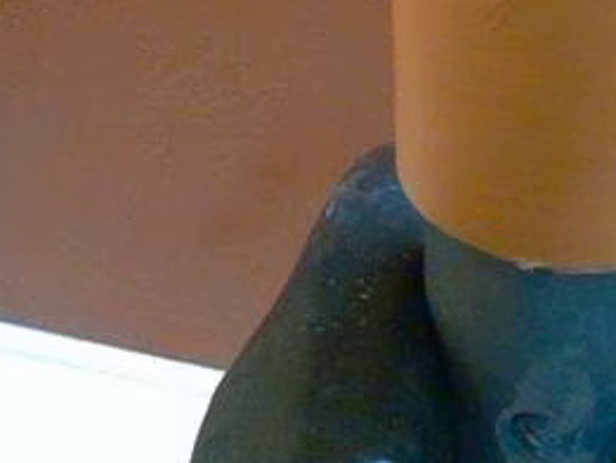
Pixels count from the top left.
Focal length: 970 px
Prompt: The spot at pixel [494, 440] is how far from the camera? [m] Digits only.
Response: 0.072

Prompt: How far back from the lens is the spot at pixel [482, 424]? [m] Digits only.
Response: 0.072

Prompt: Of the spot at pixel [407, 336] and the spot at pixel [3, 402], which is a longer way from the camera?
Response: spot at pixel [3, 402]

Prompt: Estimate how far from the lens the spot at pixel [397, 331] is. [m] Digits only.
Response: 0.068

